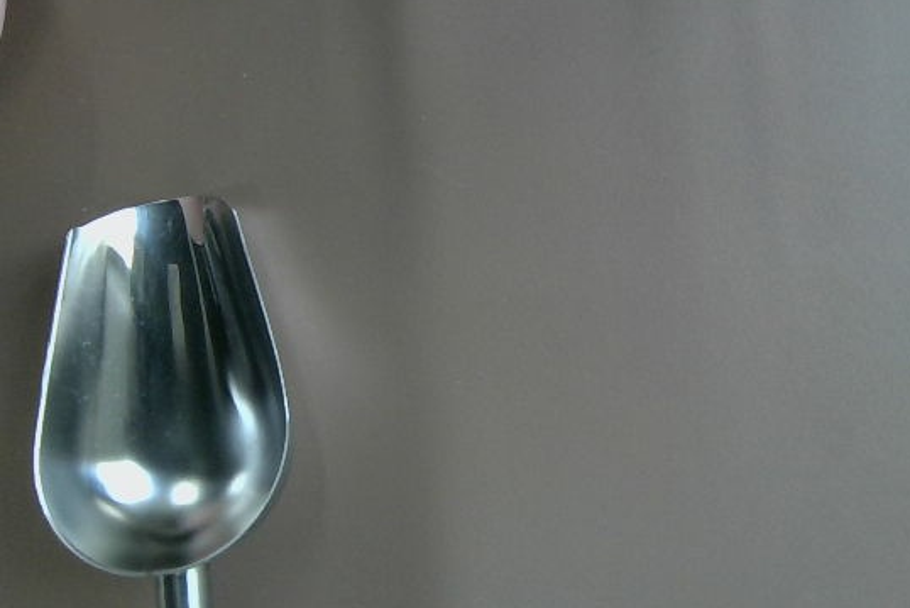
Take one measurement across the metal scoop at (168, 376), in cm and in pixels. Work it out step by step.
True size ≈ 14.5 cm
Endpoints: (145, 574), (190, 199)
Size in the image = √((190 - 145)² + (574 - 199)²) = 378 px
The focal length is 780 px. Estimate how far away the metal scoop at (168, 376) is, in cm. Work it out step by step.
Depth = focal length · true size / size in the image = 780 · 14.5 / 378 = 29.9 cm
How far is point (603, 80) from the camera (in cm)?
34.0
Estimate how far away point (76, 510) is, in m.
0.291
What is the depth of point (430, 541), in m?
0.332
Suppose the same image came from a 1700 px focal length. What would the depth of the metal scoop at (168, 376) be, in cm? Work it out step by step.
Depth = focal length · true size / size in the image = 1700 · 14.5 / 378 = 65.2 cm
